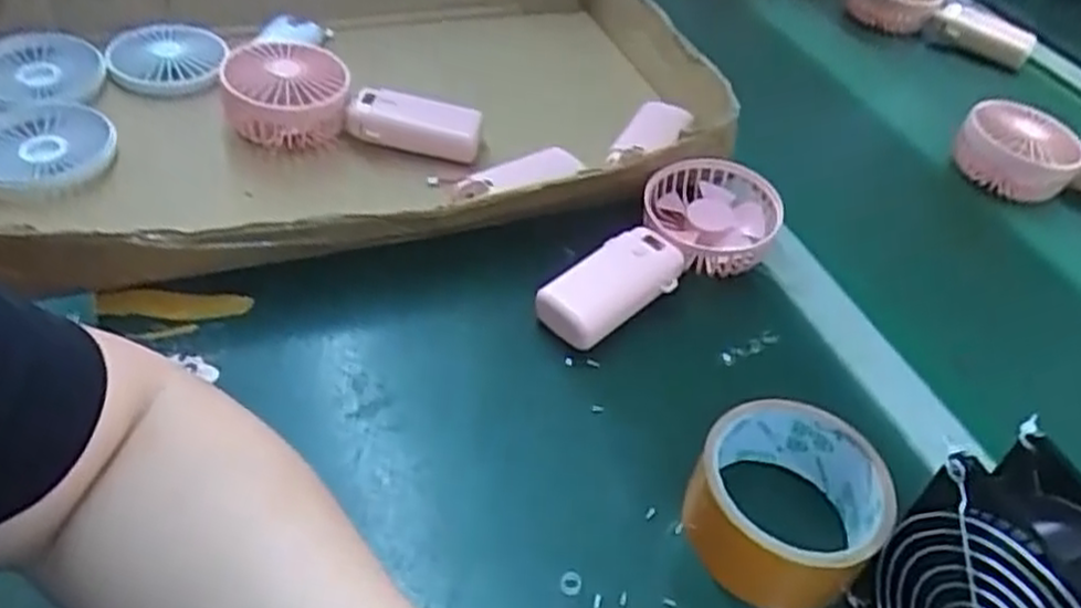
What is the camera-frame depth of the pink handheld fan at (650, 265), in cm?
52.3
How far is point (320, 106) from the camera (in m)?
0.55
